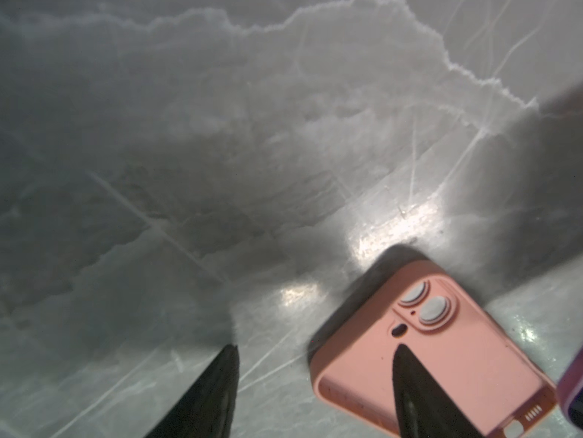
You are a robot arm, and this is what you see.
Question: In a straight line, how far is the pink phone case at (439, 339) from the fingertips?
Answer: Right now, the pink phone case at (439, 339) is 6.8 cm from the gripper tips.

